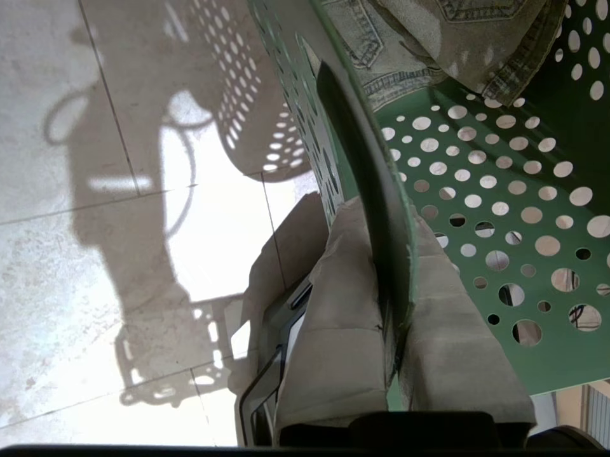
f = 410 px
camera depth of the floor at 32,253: 68 centimeters
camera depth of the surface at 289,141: 73 centimeters
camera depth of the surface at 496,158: 30 centimeters
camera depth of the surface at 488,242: 27 centimeters
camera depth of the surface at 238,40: 66 centimeters
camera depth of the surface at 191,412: 80 centimeters
